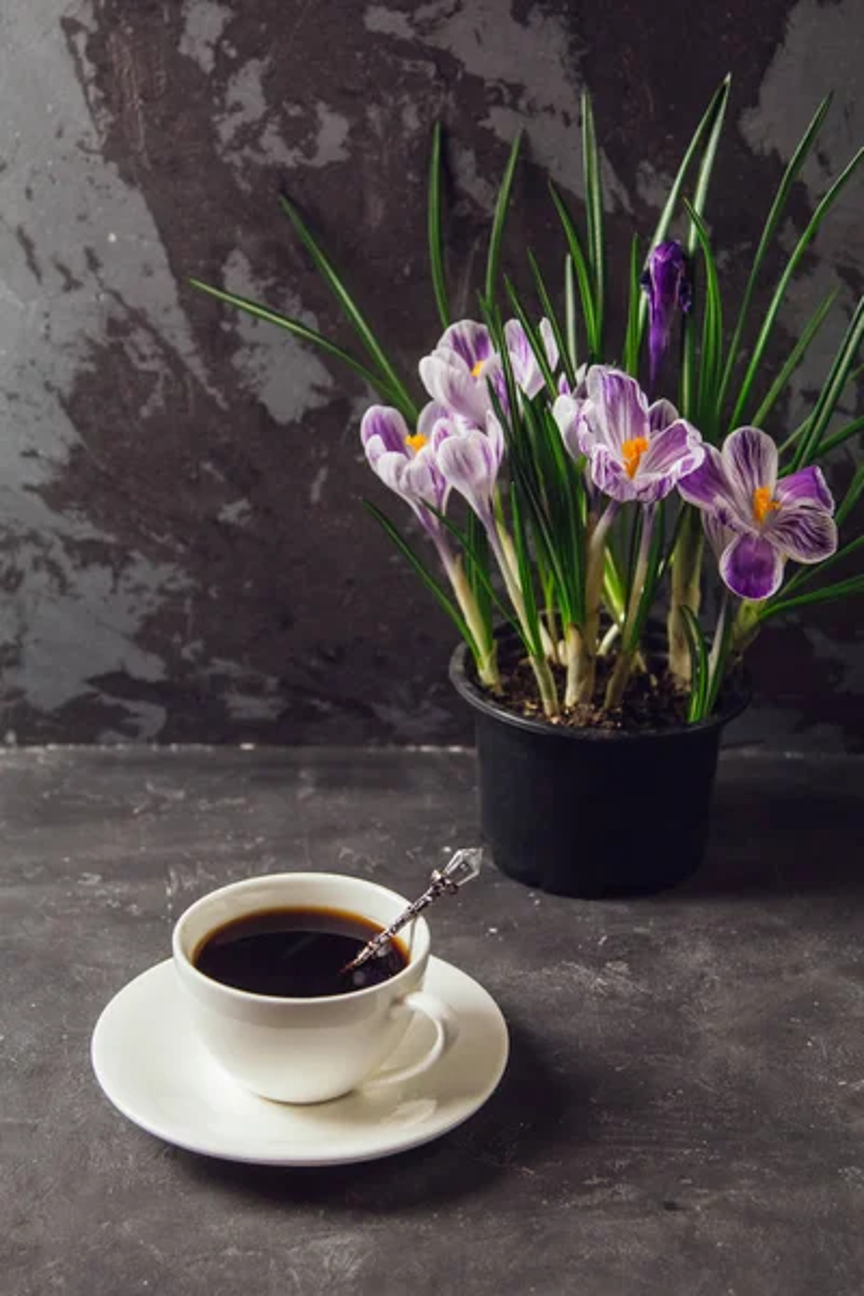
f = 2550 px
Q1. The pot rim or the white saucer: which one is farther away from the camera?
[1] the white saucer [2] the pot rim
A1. 2

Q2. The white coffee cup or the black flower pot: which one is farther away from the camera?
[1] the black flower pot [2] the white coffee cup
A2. 1

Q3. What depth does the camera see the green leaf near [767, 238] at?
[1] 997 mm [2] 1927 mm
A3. 1

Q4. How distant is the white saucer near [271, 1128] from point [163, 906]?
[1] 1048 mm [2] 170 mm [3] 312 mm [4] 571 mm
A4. 2

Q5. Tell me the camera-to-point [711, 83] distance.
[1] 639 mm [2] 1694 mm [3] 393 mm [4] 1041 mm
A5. 4

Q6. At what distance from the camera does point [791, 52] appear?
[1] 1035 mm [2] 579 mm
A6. 1

